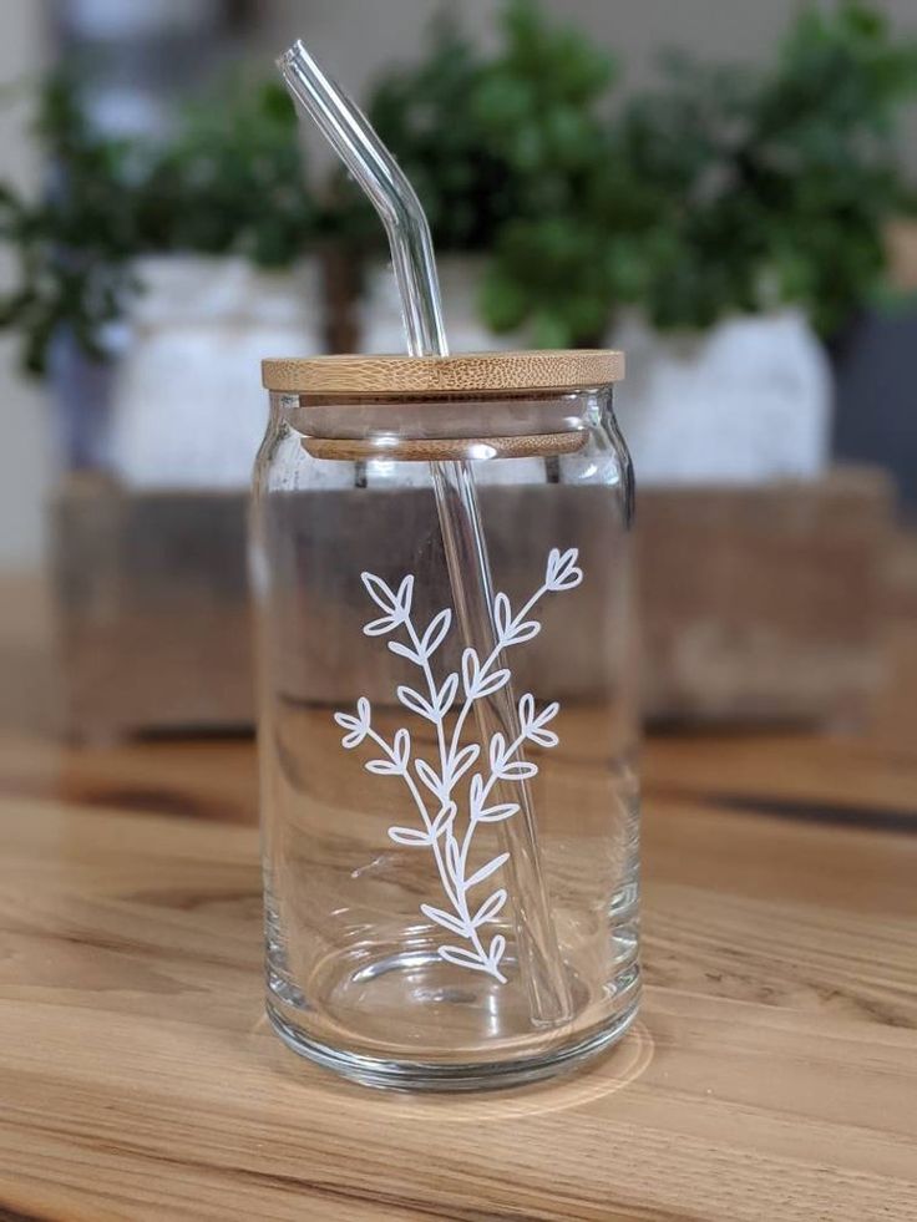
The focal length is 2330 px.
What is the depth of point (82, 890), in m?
0.590
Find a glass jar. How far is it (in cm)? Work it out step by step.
Pixel: (446, 715)
Edges: (441, 361), (456, 1084)
Size in the image = sqrt((456 - 441)^2 + (1084 - 361)^2) = 723 px
Real size ≈ 15.3 cm
Distance from the camera = focal length * real size / size in the image = 2330 * 15.3 / 723 = 49.3 cm
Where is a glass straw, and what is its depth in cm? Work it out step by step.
Pixel: (449, 496)
Edges: (299, 47), (561, 1019)
Size in the image = sqrt((561 - 299)^2 + (1019 - 47)^2) = 1007 px
Real size ≈ 20.9 cm
Distance from the camera = focal length * real size / size in the image = 2330 * 20.9 / 1007 = 48.4 cm
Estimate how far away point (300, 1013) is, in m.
0.488
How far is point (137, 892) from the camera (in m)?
0.588
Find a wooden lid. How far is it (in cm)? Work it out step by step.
Pixel: (444, 373)
Edges: (262, 378), (623, 368)
Size in the image = sqrt((623 - 262)^2 + (378 - 368)^2) = 361 px
Real size ≈ 7.0 cm
Distance from the camera = focal length * real size / size in the image = 2330 * 7.0 / 361 = 45.2 cm
